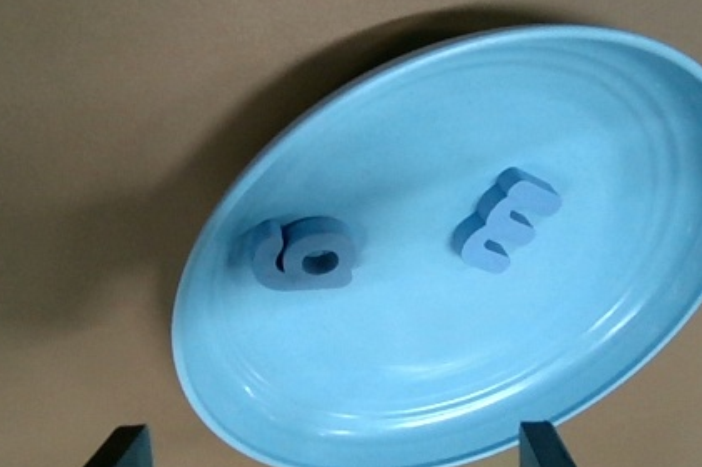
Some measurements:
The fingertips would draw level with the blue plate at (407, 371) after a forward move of 8.8 centimetres.
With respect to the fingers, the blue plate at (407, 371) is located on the right.
